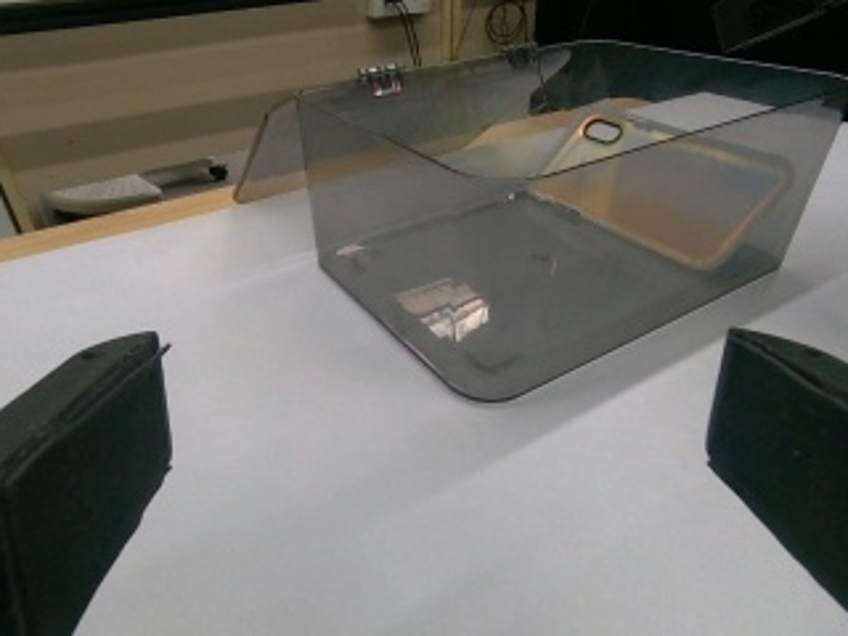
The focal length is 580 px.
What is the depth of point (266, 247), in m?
0.366
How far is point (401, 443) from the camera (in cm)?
22.4
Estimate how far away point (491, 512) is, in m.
0.196
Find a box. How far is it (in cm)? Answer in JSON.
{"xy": [504, 359], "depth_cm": 22.6}
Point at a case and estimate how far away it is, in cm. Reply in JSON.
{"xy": [663, 186], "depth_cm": 22.0}
